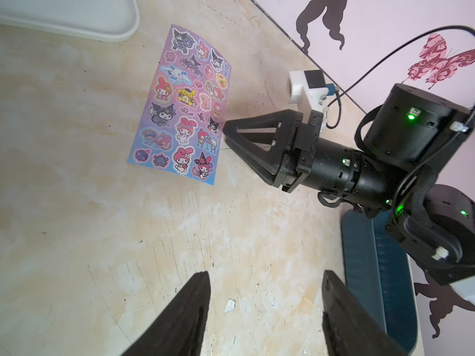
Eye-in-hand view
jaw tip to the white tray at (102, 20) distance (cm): 25.0
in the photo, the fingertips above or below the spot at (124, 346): above
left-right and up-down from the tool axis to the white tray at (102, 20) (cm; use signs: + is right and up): (-14.8, 12.1)
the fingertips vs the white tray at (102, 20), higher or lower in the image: lower
